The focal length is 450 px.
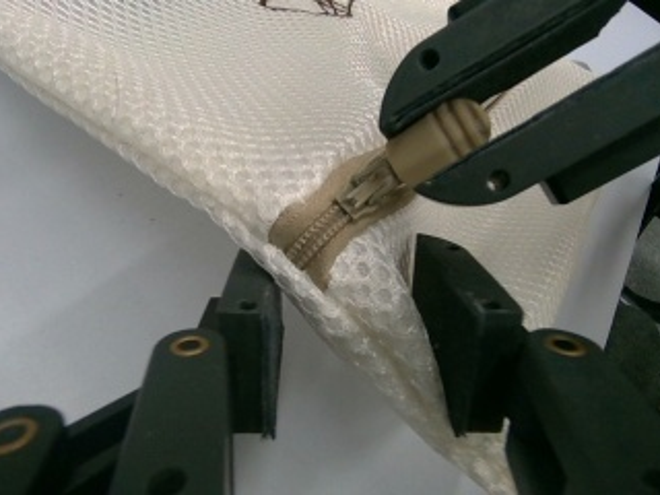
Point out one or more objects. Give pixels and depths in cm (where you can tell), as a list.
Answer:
- weave (205, 114)
- tan zipper (324, 219): 8.1 cm

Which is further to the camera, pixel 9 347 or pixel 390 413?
pixel 390 413

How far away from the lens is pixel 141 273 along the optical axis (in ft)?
0.407

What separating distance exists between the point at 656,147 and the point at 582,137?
0.050 ft

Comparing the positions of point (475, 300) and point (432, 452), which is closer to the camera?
point (475, 300)

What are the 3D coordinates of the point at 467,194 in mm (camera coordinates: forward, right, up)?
(72, 21, 8)

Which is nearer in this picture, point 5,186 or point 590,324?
point 5,186

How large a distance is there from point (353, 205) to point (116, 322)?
75 mm

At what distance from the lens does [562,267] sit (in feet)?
0.612

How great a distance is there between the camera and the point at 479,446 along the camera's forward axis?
77 mm

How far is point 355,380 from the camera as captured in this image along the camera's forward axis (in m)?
0.135

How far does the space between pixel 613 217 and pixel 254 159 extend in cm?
23.7

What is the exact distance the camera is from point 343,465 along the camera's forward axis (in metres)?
0.121

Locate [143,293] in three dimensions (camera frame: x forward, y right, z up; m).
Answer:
(0.122, -0.052, -0.013)

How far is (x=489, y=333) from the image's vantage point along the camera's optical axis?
0.065 metres

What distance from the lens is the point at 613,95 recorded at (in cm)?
6.1

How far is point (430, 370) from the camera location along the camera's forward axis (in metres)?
0.079

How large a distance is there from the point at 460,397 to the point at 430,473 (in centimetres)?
7.1
